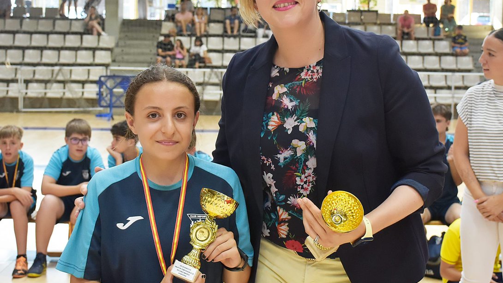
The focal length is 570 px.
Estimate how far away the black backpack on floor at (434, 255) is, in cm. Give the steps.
Edge pixels: (442, 232), (439, 279)
Real size ~ 34.1 cm
Size in pixels = sqrt((442 - 439)**2 + (279 - 232)**2) = 47 px
Distance = focal length * real size / size in pixels = 570 * 34.1 / 47 = 413.6 cm
